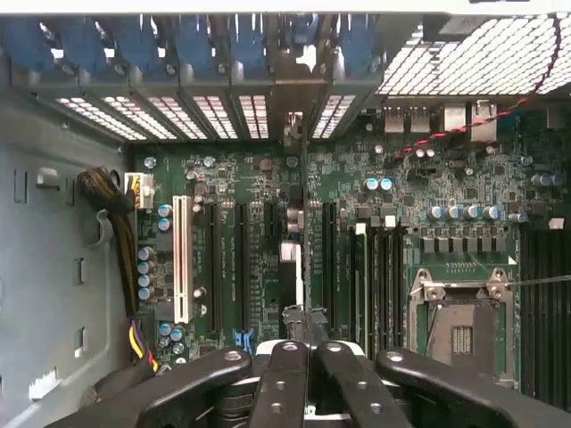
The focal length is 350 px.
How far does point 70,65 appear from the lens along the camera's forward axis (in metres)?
0.138

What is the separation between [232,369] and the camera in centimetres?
9.6

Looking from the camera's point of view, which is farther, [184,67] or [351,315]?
[351,315]

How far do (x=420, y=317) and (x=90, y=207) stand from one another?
0.751ft

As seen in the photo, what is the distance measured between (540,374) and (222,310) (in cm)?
23.4

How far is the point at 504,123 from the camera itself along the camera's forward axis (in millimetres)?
249

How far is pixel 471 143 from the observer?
0.756ft

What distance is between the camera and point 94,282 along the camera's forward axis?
0.672 ft

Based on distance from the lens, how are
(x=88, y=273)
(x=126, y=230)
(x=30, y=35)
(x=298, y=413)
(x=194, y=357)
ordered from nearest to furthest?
(x=298, y=413) < (x=30, y=35) < (x=88, y=273) < (x=126, y=230) < (x=194, y=357)

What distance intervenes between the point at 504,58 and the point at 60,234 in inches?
9.20

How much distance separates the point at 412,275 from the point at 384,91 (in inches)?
5.05

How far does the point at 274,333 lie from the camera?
24.9 centimetres

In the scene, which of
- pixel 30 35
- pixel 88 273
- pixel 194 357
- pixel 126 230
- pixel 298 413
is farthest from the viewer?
pixel 194 357

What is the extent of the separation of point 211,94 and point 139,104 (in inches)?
1.52

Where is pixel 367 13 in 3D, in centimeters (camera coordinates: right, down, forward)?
(2.4, -6.0, 10.2)

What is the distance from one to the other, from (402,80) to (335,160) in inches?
2.89

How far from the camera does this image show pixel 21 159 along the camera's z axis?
14.8 cm

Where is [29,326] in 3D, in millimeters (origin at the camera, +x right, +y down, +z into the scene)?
(-111, 47, 151)

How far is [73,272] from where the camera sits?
18.5 centimetres

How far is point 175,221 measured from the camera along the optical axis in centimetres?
23.6

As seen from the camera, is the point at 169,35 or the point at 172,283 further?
the point at 172,283

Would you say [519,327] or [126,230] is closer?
[126,230]

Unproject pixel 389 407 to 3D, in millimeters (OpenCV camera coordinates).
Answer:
(23, 42, 77)
